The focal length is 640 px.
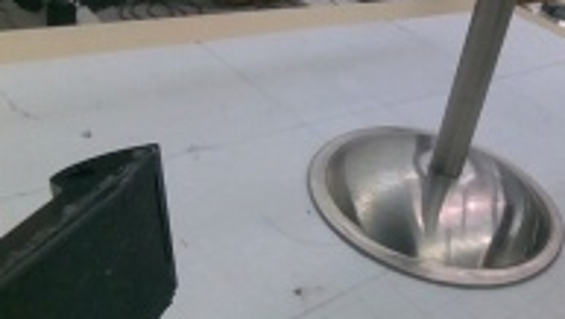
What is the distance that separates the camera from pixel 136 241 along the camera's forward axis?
0.080 meters

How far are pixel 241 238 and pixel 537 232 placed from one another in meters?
0.162

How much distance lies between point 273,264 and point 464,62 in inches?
5.38

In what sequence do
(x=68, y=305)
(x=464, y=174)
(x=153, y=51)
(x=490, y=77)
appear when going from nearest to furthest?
(x=68, y=305) < (x=490, y=77) < (x=464, y=174) < (x=153, y=51)

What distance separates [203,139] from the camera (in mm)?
383

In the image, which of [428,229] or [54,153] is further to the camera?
[54,153]

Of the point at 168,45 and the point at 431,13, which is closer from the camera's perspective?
the point at 168,45

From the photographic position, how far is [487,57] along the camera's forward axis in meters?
0.304

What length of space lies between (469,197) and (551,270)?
62 mm

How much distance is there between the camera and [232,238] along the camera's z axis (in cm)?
31.1

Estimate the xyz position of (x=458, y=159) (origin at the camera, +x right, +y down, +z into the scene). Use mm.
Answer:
(99, 0, 349)

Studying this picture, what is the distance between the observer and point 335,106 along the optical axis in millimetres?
444

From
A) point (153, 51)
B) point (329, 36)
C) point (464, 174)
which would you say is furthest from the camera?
point (329, 36)

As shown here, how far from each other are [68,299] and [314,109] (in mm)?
372

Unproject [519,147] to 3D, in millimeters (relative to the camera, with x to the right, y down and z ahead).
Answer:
(168, -8, 431)

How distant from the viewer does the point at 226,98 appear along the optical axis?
0.428 meters

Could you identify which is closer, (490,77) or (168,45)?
(490,77)

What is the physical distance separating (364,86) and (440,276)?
212 mm

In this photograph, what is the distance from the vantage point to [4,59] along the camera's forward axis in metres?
0.430

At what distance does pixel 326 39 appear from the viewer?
54.8 cm

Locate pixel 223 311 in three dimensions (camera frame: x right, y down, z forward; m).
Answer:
(-0.022, 0.062, 0.272)

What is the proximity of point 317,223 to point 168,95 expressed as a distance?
148 millimetres

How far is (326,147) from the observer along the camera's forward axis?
0.384 metres
